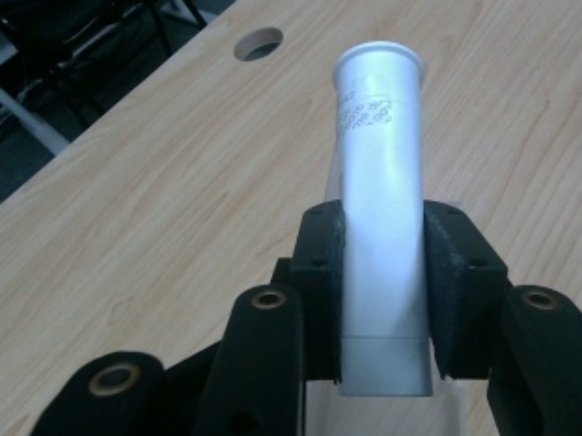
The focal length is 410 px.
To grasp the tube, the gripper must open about 2.0 cm.
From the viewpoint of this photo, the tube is 9.9 cm away.
